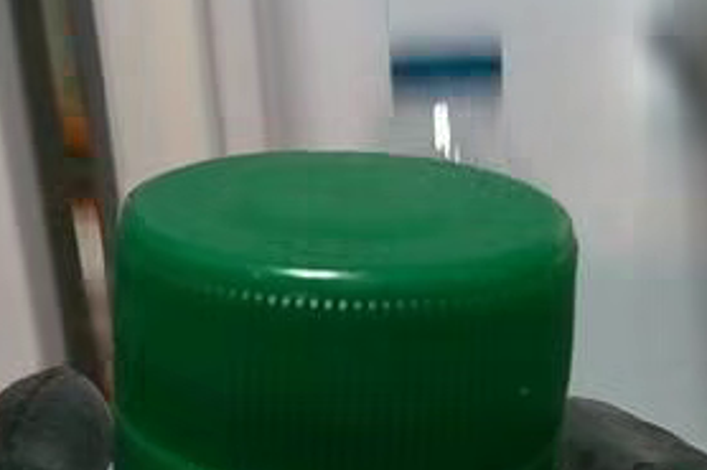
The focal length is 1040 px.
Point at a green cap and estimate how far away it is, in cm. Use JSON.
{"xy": [342, 326], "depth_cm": 5.8}
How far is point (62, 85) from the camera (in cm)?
33.6
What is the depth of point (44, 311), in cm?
35.5
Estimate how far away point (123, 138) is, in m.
0.33
